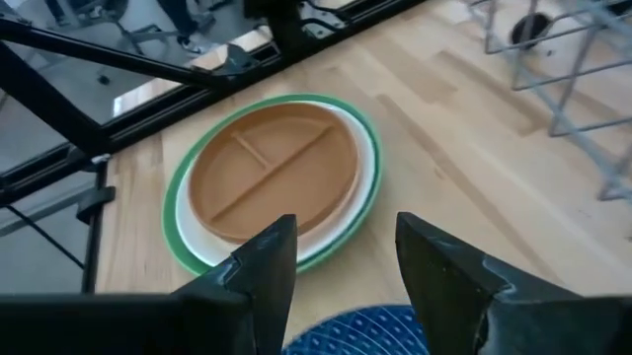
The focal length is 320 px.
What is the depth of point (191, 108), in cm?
53.3
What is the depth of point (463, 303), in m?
0.067
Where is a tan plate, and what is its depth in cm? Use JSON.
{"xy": [275, 168], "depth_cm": 36.3}
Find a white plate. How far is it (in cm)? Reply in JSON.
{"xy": [211, 249], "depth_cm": 30.8}
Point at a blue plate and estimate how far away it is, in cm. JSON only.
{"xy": [378, 330], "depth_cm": 20.4}
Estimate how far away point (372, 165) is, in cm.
32.5
